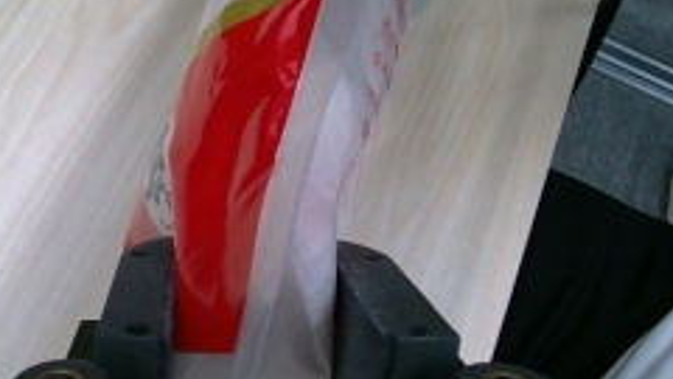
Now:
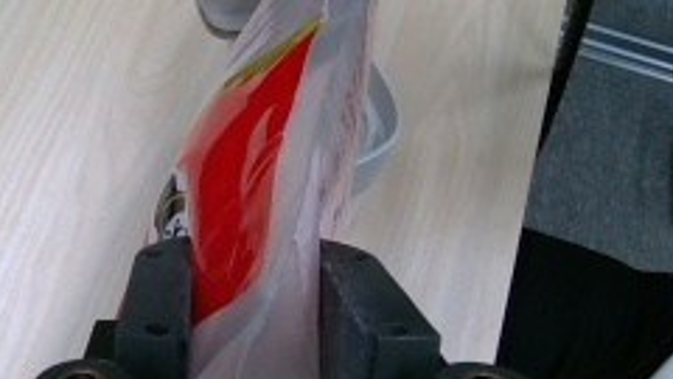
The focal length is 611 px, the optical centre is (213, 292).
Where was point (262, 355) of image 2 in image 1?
moved
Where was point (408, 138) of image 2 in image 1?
[440, 45]
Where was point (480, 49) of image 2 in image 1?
out of view
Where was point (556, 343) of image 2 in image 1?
[568, 282]
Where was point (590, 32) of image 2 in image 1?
[598, 45]
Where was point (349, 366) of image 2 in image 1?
on the gripper
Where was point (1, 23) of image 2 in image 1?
out of view
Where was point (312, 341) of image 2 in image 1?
moved
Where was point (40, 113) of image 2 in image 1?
out of view
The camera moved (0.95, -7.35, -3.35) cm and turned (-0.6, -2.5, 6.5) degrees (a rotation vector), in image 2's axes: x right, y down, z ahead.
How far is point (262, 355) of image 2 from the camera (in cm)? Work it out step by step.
Same point in image 1: it moved, so can't triangulate
Depth ≈ 10.0 cm
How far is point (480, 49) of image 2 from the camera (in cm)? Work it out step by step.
Same point in image 1: out of view, so can't triangulate
Depth ≈ 41.7 cm
